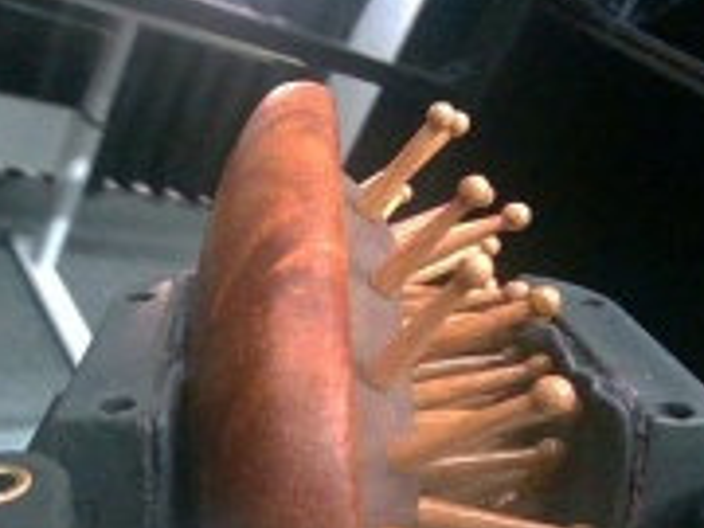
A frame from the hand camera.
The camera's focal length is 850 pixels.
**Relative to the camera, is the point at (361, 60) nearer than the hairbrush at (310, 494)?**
nope

